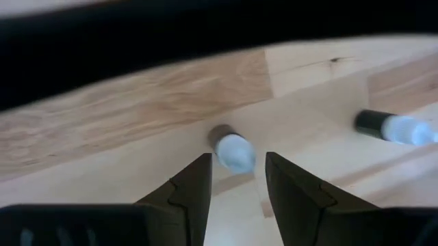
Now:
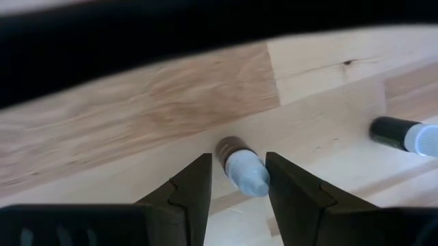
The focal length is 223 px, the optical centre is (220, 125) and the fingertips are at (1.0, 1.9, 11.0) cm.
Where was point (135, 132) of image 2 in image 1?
[142, 119]
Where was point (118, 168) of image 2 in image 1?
[125, 152]
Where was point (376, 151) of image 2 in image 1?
[359, 141]
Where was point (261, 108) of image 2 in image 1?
[257, 100]
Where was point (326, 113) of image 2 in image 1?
[315, 105]
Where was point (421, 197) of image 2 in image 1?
[401, 184]
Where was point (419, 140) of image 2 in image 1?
[396, 130]
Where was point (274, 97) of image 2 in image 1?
[268, 90]
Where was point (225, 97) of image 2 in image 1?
[224, 89]
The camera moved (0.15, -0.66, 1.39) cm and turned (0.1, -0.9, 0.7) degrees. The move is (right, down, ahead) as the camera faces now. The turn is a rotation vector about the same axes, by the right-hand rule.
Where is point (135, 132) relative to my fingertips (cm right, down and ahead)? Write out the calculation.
Same point in image 1: (142, 119)
Lens distortion: small
Corrected for the turn = (142, 119) rotated by (-0.1, 0.9, -0.7) degrees = (146, 120)
Parallax in y = 120 - 132 = -12 px
Pixels from centre = 120 - 125 = -5 px
Depth = (focal length * move down - pixels from centre * move ahead) / parallax = (223 * (-0.66) - (-5) * 1.39) / (-12) = (-147.18 - (-6.95)) / (-12) = -140.23 / (-12) = 11.7 cm
Right of the camera = (x - centre x) * depth / focal length = (135 - 220) * 11.7 / 223 = -4.5 cm
Down from the camera = (y - centre y) * depth / focal length = (132 - 125) * 11.7 / 223 = 0.4 cm
Offset = (right, down, depth) - fingertips = (-4.5, 0.4, 11.7) - (1.0, 1.9, 11.0) = (-5.5, -1.5, 0.7) cm
Between the fingers? no
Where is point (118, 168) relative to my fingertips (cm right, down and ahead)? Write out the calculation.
Same point in image 1: (125, 152)
Lens distortion: small
Corrected for the turn = (125, 152) rotated by (-0.1, 0.9, -0.7) degrees = (129, 153)
Parallax in y = 153 - 168 = -15 px
Pixels from centre = 153 - 125 = 28 px
Depth = (focal length * move down - pixels from centre * move ahead) / parallax = (223 * (-0.66) - 28 * 1.39) / (-15) = (-147.18 - 38.92) / (-15) = -186.1 / (-15) = 12.4 cm
Right of the camera = (x - centre x) * depth / focal length = (118 - 220) * 12.4 / 223 = -5.7 cm
Down from the camera = (y - centre y) * depth / focal length = (168 - 125) * 12.4 / 223 = 2.4 cm
Offset = (right, down, depth) - fingertips = (-5.7, 2.4, 12.4) - (1.0, 1.9, 11.0) = (-6.7, 0.5, 1.4) cm
Between the fingers? no
